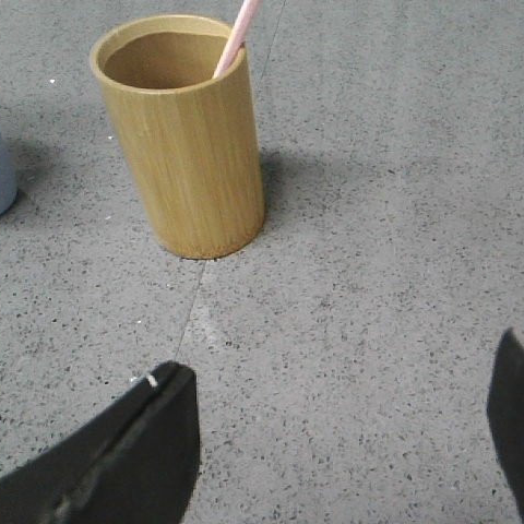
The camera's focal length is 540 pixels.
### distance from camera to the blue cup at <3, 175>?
0.380 m.

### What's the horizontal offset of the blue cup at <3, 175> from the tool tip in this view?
Left by 0.233 m.

